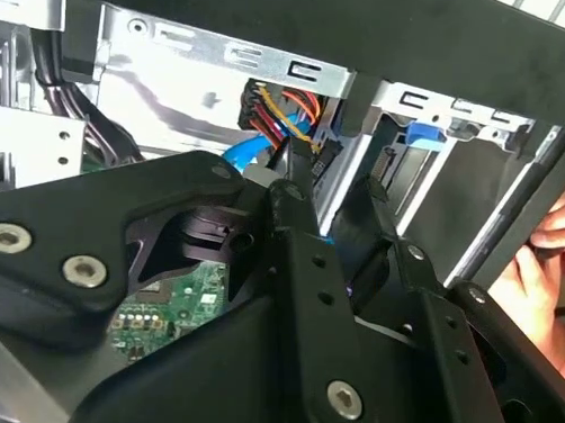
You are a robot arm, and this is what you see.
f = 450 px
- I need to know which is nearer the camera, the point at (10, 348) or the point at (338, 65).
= point at (10, 348)
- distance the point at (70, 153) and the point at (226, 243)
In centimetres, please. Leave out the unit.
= 8.0
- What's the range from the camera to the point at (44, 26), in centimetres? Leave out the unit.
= 12.8
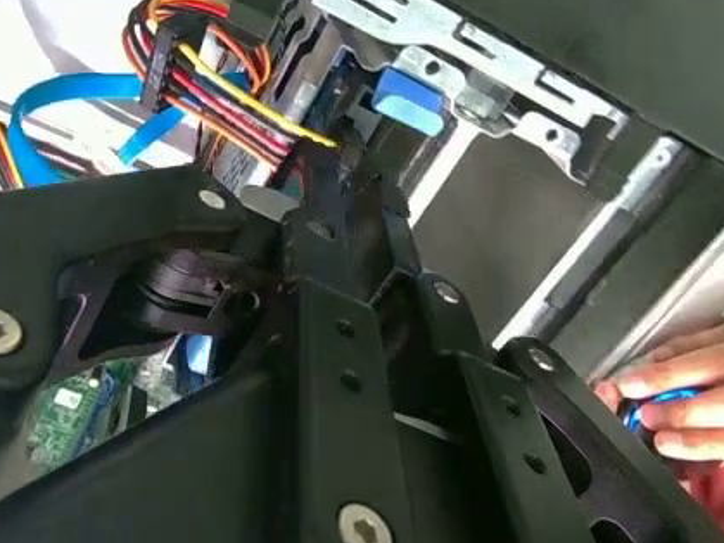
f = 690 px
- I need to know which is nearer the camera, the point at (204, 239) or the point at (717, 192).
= point at (204, 239)
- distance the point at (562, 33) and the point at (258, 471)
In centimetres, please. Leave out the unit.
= 11.1
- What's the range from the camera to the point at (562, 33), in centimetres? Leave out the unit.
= 14.2
